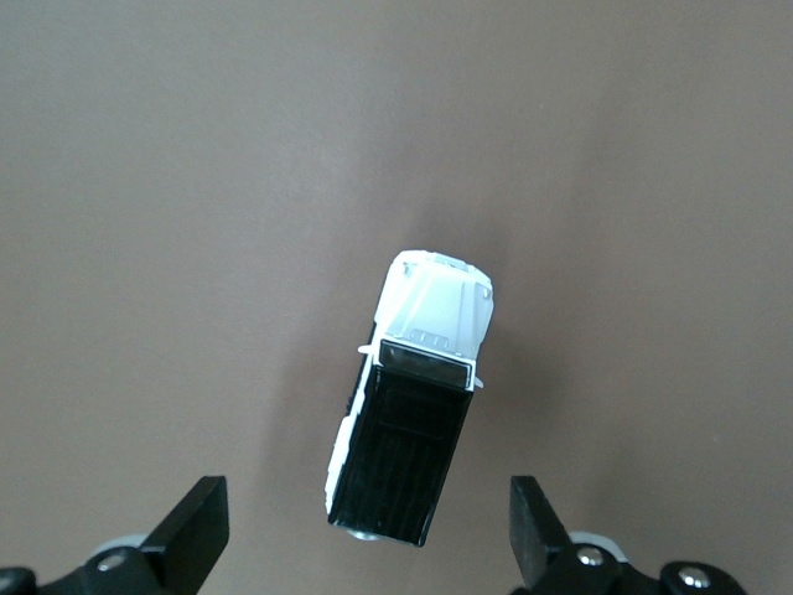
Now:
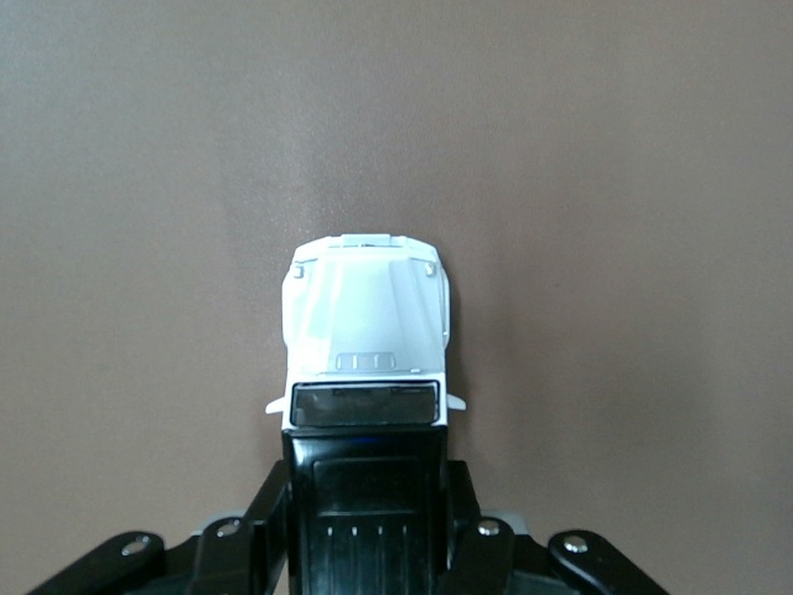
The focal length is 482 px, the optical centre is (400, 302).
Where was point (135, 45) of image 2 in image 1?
[283, 467]
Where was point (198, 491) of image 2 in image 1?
out of view
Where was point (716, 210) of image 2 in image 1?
out of view
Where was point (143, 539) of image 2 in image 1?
on the gripper
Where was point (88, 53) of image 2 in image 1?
[250, 460]
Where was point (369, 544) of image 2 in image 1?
moved
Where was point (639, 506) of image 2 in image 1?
out of view
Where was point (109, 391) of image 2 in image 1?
out of view
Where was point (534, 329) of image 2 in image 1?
out of view
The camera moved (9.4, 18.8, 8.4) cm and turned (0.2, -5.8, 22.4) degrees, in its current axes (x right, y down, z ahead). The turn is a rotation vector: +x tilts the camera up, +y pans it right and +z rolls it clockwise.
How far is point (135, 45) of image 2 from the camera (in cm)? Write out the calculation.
Same point in image 1: (283, 467)
Lens distortion: small
Without the rotation = (283, 467) rotated by (-0.2, 5.8, -22.4) degrees = (403, 489)
Shift in y = 489 - 45 = 444 px
Pixels from centre = 489 - 302 = 187 px
Depth = (focal length * move down - pixels from centre * move ahead) / shift = (482 * 18.8 - 187 * 8.4) / 444 = (9061.6 - 1570.8) / 444 = 7490.8 / 444 = 16.9 cm
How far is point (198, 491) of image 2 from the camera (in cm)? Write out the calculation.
Same point in image 1: out of view, so can't triangulate
Depth: about 17.9 cm
